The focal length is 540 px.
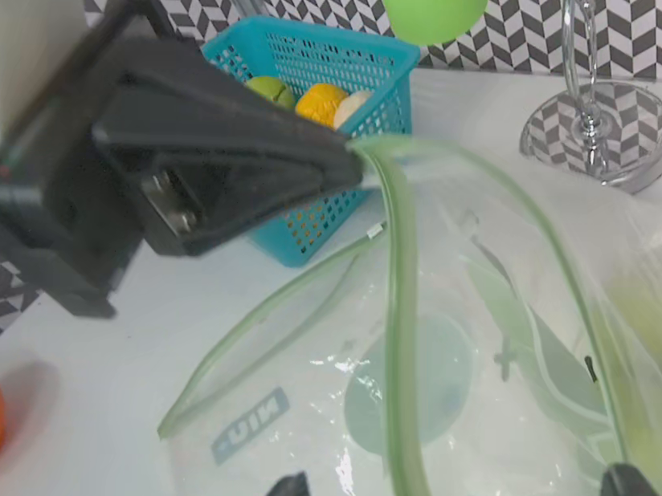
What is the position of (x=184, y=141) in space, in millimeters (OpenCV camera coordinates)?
(-45, -33, 178)

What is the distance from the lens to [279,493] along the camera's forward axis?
0.09 meters

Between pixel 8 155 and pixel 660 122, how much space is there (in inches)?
19.15

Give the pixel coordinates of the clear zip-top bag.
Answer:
(530, 335)

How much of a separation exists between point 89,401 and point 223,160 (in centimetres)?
42.2

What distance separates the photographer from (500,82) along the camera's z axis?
1.967ft

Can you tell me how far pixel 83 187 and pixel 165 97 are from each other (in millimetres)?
36

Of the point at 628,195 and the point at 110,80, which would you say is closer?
the point at 110,80

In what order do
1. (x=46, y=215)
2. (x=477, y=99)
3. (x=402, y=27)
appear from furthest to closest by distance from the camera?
1. (x=477, y=99)
2. (x=402, y=27)
3. (x=46, y=215)

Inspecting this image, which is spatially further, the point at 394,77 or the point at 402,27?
the point at 394,77

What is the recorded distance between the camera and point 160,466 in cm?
46.5

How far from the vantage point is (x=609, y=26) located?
0.50 m

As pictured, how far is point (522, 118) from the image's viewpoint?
0.55 metres

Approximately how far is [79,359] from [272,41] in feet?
1.31

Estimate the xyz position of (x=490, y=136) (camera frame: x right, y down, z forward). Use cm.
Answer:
(17.3, -11.1, 55.0)

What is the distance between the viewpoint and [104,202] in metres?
0.19

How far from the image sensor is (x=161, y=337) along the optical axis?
551mm

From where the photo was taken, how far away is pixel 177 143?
0.18 metres
